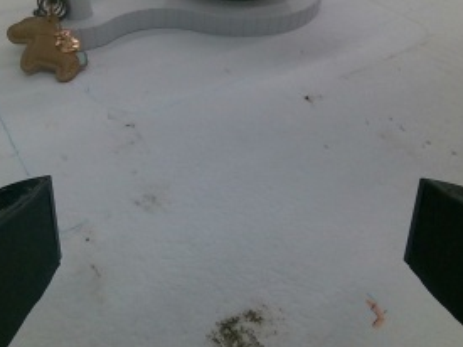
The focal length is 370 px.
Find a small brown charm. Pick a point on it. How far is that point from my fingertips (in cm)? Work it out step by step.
Where the fingertips would meet: pixel (226, 195), depth ≈ 11.4 cm
Small brown charm: pixel (53, 54), depth ≈ 23.7 cm
Forward = object depth − fingertip depth = 23.7 − 11.4 = 12.3 cm
Right of the fingertips ≈ -10.2 cm
Down from the fingertips ≈ -8.4 cm
Straight-line distance = √(forward² + right² + down²) = √(12.3² + (-10.2)² + (-8.4)²) = 18.1 cm
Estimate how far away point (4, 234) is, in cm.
6.8
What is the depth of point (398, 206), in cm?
18.1
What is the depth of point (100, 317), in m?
0.139
